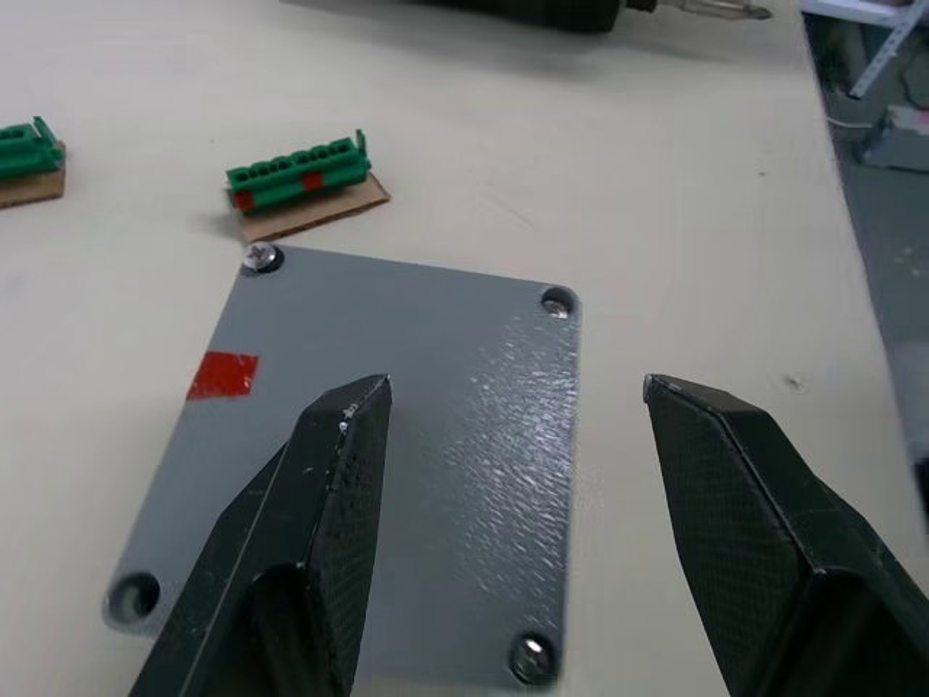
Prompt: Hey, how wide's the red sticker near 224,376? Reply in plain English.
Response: The red sticker near 224,376: about 11 mm.

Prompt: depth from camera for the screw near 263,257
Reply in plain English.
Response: 128 mm, roughly.

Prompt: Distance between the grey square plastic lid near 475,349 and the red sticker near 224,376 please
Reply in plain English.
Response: I'd say 52 mm.

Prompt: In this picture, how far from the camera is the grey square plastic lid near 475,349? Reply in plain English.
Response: About 123 mm from the camera.

